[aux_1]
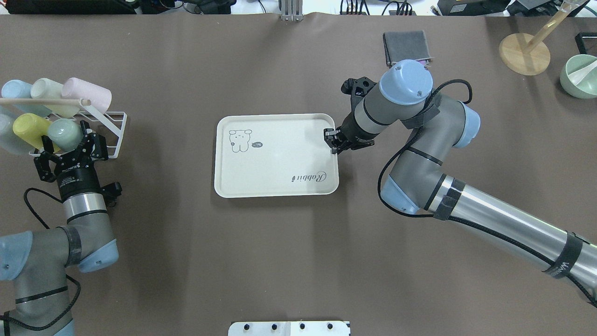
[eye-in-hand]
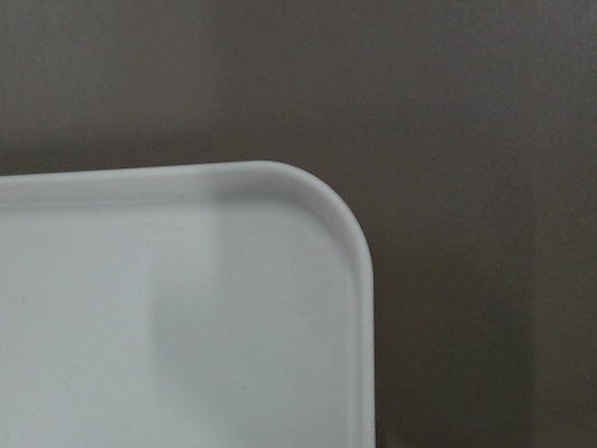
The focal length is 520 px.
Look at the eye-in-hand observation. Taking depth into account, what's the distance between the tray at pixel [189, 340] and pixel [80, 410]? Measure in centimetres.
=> 4.8 centimeters
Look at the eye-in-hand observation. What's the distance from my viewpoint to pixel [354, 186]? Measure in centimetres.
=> 18.5 centimeters
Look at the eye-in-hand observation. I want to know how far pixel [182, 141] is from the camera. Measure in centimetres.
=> 21.0 centimeters
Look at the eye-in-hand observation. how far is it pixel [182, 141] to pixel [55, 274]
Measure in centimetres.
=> 6.9 centimeters
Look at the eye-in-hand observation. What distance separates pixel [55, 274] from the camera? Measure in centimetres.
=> 19.7 centimeters
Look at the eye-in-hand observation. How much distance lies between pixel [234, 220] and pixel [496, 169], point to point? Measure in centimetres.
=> 9.1 centimeters
